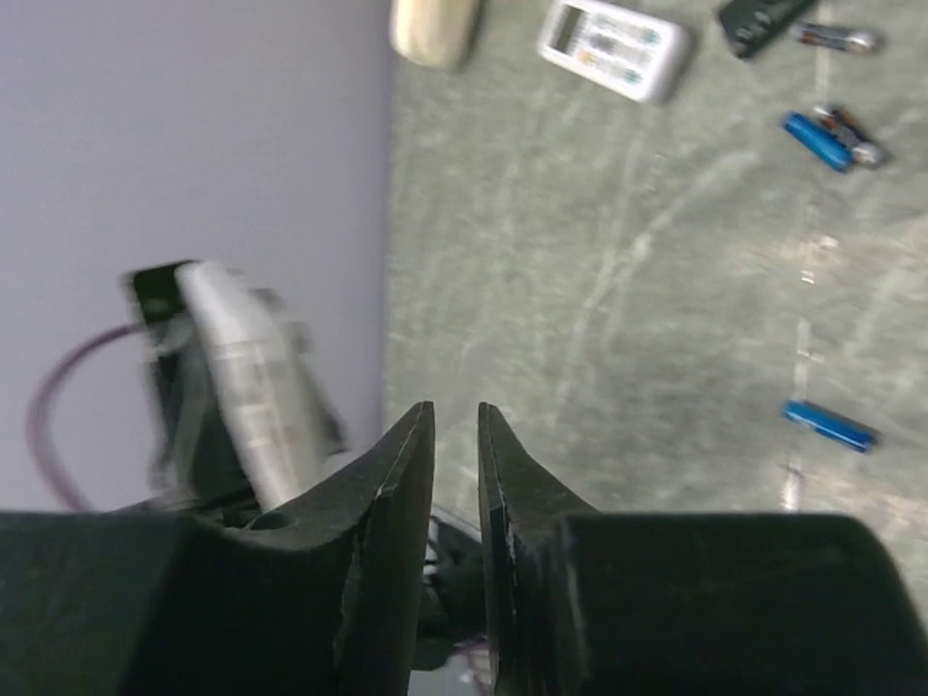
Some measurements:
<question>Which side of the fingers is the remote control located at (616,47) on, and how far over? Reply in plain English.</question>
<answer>Looks like 10.0 centimeters to the right.</answer>
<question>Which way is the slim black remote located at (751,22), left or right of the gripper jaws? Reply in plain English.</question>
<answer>Right, I think.</answer>
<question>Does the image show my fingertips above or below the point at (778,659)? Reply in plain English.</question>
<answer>In the image, the fingertips are above the point at (778,659).</answer>
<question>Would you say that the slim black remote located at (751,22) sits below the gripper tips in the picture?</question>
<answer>No.</answer>
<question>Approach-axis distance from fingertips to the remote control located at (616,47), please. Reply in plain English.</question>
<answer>Still 32.3 centimeters.</answer>
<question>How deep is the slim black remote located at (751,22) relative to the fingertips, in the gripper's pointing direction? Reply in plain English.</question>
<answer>Something like 26.2 centimeters.</answer>
